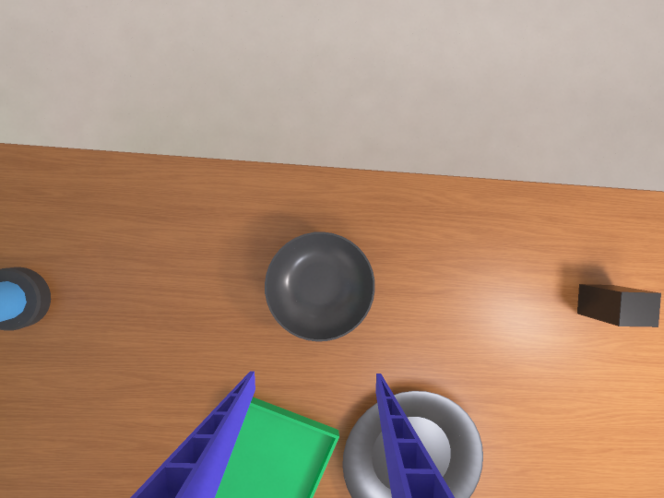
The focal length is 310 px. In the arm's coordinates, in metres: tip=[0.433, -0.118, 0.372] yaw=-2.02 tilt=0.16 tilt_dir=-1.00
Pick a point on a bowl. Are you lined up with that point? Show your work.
Bowl: at (319, 286)
Where the gripper would land: (314, 289)
Error right in the image ≈ 0.008 m
Error up in the image ≈ 0.005 m
Image right, in the arm's axes = (cos(yaw), sin(yaw)) = (cos(-2.02), sin(-2.02)) = (-0.434, -0.901)
Image up, in the arm's axes = (-sin(yaw), cos(yaw)) = (0.901, -0.434)
Move = error right × image right + error up × image up = 0.008 × (-0.434, -0.901) + 0.005 × (0.901, -0.434) = (0.001, -0.009) m
Target = tip + move = (0.433, -0.118) + (0.001, -0.009) = (0.434, -0.127) m
Distance to move = √(0.001² + (-0.009)²) = 0.009 m
Lined up (within 0.02 m)? 0.009 < 0.02, so yes
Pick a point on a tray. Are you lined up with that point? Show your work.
Tray: at (277, 455)
Where the gripper would land: (314, 289)
Error right in the image ≈ -0.057 m
Error up in the image ≈ -0.263 m
Image right, in the arm's axes = (cos(yaw), sin(yaw)) = (cos(-2.02), sin(-2.02)) = (-0.434, -0.901)
Image up, in the arm's axes = (-sin(yaw), cos(yaw)) = (0.901, -0.434)
Move = error right × image right + error up × image up = -0.057 × (-0.434, -0.901) + (-0.263) × (0.901, -0.434) = (-0.212, 0.165) m
Target = tip + move = (0.433, -0.118) + (-0.212, 0.165) = (0.221, 0.047) m
Distance to move = √((-0.212)² + 0.165²) = 0.269 m
Lined up (within 0.02 m)? 0.269 ≥ 0.02, so no
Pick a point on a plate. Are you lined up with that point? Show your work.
Plate: at (437, 434)
Where the gripper would land: (314, 289)
Error right in the image ≈ 0.200 m
Error up in the image ≈ -0.237 m
Image right, in the arm's axes = (cos(yaw), sin(yaw)) = (cos(-2.02), sin(-2.02)) = (-0.434, -0.901)
Image up, in the arm's axes = (-sin(yaw), cos(yaw)) = (0.901, -0.434)
Move = error right × image right + error up × image up = 0.200 × (-0.434, -0.901) + (-0.237) × (0.901, -0.434) = (-0.300, -0.077) m
Target = tip + move = (0.433, -0.118) + (-0.300, -0.077) = (0.133, -0.195) m
Distance to move = √((-0.300)² + (-0.077)²) = 0.310 m
Lined up (within 0.02 m)? 0.310 ≥ 0.02, so no
